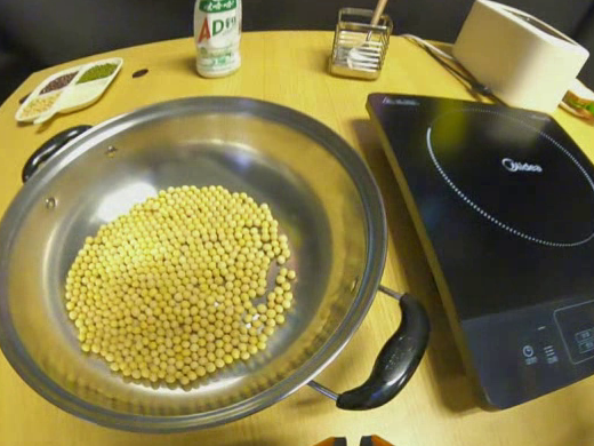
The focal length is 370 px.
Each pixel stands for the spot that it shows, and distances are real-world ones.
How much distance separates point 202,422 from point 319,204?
19.0cm

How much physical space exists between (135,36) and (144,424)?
0.798 meters

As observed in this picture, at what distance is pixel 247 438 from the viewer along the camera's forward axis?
0.201 meters

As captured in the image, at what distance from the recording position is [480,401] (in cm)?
17.9

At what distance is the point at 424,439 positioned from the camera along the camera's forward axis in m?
0.197

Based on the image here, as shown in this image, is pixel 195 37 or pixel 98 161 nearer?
pixel 98 161

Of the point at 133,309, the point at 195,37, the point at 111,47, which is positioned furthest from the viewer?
the point at 111,47

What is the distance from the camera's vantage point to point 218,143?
30.8cm

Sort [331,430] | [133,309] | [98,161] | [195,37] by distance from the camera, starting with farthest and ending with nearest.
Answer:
1. [195,37]
2. [98,161]
3. [133,309]
4. [331,430]

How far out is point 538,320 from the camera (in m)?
0.204

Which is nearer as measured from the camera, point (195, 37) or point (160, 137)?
point (160, 137)

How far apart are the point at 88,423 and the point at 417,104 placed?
44.7cm

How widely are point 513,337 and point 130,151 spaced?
1.103 ft

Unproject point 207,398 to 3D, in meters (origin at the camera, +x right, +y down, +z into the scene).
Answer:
(-0.060, 0.121, 0.200)

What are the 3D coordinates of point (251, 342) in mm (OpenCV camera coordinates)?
(-32, 89, 230)

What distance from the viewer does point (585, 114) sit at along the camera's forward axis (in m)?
0.462

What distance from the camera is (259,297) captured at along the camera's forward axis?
9.94 inches

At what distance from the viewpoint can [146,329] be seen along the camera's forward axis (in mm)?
232

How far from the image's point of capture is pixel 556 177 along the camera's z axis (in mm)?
301

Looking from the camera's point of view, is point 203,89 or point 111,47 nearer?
point 203,89

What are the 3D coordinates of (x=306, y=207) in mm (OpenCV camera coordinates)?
(7, -14, 286)

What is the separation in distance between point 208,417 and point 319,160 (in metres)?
0.213

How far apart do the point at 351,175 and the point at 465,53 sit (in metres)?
0.485
